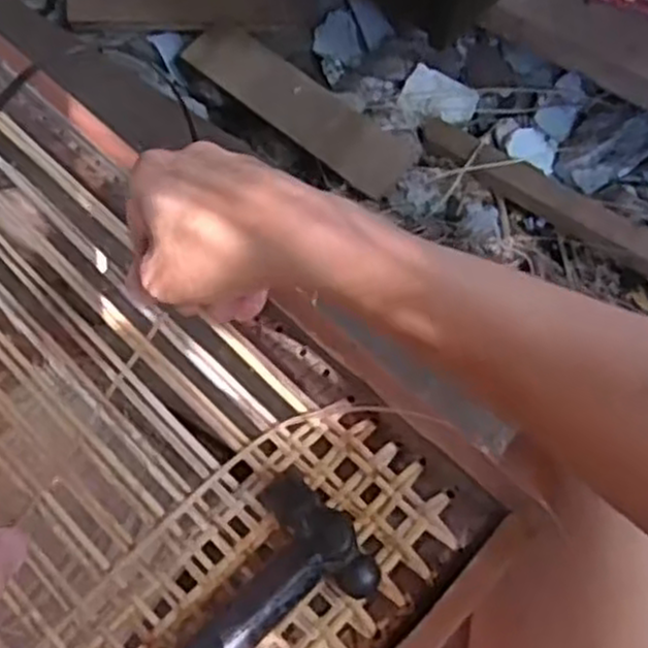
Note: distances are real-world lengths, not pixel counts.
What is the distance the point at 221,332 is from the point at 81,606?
0.138m

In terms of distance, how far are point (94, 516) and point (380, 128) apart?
0.948m

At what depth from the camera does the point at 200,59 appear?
1.239 metres

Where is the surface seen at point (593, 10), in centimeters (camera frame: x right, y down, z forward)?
(40.3, -46.7, 117.6)

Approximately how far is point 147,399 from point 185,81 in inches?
38.63

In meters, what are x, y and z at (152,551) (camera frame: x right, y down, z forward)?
(-0.075, 0.099, 0.353)

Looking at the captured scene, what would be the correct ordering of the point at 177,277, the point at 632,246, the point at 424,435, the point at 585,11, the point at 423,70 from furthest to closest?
the point at 423,70 > the point at 585,11 > the point at 632,246 > the point at 424,435 > the point at 177,277

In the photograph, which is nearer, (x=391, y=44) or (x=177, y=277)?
(x=177, y=277)

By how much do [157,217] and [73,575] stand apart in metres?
0.158

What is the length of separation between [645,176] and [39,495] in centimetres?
114.1

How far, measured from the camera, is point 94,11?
4.166 ft

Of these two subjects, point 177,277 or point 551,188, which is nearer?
point 177,277

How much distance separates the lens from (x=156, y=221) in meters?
0.336

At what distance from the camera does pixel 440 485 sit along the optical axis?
37.0cm

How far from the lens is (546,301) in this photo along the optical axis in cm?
29.7

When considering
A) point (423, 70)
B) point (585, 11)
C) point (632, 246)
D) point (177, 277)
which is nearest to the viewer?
point (177, 277)

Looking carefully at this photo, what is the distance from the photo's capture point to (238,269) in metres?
0.312

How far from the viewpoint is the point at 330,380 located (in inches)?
15.39

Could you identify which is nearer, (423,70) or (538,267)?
(538,267)

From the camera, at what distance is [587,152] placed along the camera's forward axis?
1.227 metres

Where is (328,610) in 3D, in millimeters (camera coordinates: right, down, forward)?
(2, 120, 346)

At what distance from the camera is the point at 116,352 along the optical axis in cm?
39.5

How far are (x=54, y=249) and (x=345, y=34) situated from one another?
104.1 centimetres
